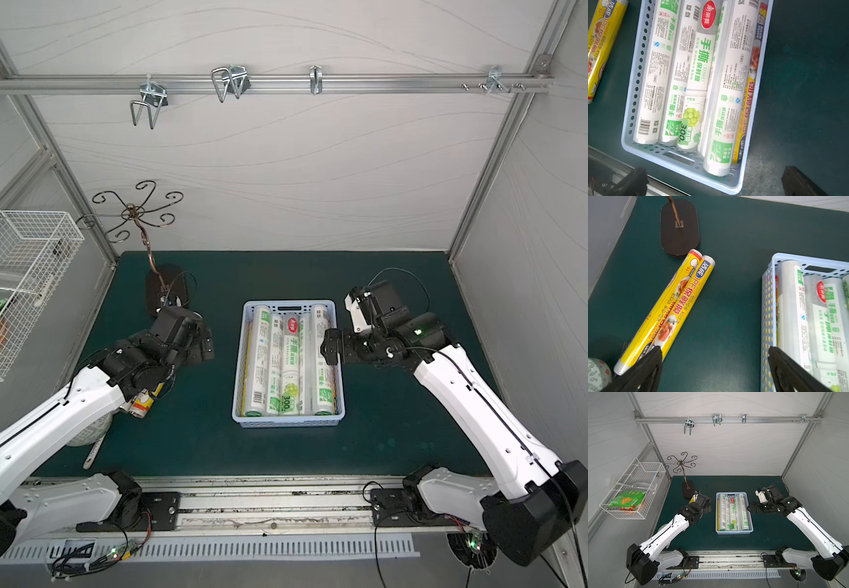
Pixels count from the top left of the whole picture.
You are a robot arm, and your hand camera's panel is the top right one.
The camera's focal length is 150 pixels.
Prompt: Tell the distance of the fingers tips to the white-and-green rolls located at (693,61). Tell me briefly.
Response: The gap is 22.6 centimeters.

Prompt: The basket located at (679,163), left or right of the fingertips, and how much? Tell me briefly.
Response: Something like 5.7 centimeters to the left.

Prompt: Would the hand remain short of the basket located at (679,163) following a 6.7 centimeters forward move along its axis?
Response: yes

